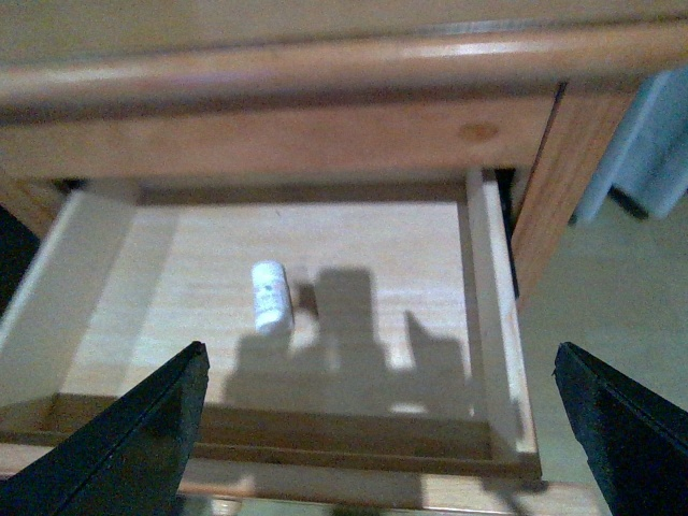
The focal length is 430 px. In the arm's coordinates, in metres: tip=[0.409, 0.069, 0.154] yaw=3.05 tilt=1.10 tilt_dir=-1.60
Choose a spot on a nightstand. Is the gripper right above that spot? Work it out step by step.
Nightstand: pixel (324, 129)
Going straight down, the gripper lands at: (392, 477)
Gap right in the picture ≈ -0.028 m
Gap up in the picture ≈ 0.156 m
Picture right, in the arm's axes = (cos(yaw), sin(yaw)) = (cos(3.05), sin(3.05)) = (-0.996, 0.091)
Picture up, in the arm's axes = (-sin(yaw), cos(yaw)) = (-0.091, -0.996)
Move = gap right · picture right + gap up · picture up = -0.028 · (-0.996, 0.091) + 0.156 · (-0.091, -0.996) = (0.014, -0.158) m
Target = tip + move = (0.409, 0.069) + (0.014, -0.158) = (0.423, -0.089) m
Distance to move = √(0.014² + (-0.158)²) = 0.159 m
Lined up (within 0.02 m)? 0.159 ≥ 0.02, so no
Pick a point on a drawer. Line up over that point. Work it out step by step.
Drawer: pixel (489, 324)
Going straight down, the gripper lands at: (392, 477)
Gap right in the picture ≈ 0.069 m
Gap up in the picture ≈ 0.087 m
Picture right, in the arm's axes = (cos(yaw), sin(yaw)) = (cos(3.05), sin(3.05)) = (-0.996, 0.091)
Picture up, in the arm's axes = (-sin(yaw), cos(yaw)) = (-0.091, -0.996)
Move = gap right · picture right + gap up · picture up = 0.069 · (-0.996, 0.091) + 0.087 · (-0.091, -0.996) = (-0.077, -0.080) m
Target = tip + move = (0.409, 0.069) + (-0.077, -0.080) = (0.332, -0.011) m
Distance to move = √((-0.077)² + (-0.080)²) = 0.111 m
Lined up before moving (within 0.02 m)? 0.111 ≥ 0.02, so no
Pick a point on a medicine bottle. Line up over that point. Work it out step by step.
Medicine bottle: pixel (271, 298)
Going straight down, the gripper lands at: (392, 477)
Gap right in the picture ≈ -0.084 m
Gap up in the picture ≈ 0.116 m
Picture right, in the arm's axes = (cos(yaw), sin(yaw)) = (cos(3.05), sin(3.05)) = (-0.996, 0.091)
Picture up, in the arm's axes = (-sin(yaw), cos(yaw)) = (-0.091, -0.996)
Move = gap right · picture right + gap up · picture up = -0.084 · (-0.996, 0.091) + 0.116 · (-0.091, -0.996) = (0.073, -0.123) m
Target = tip + move = (0.409, 0.069) + (0.073, -0.123) = (0.482, -0.054) m
Distance to move = √(0.073² + (-0.123)²) = 0.143 m
Lined up before moving (within 0.02 m)? 0.143 ≥ 0.02, so no
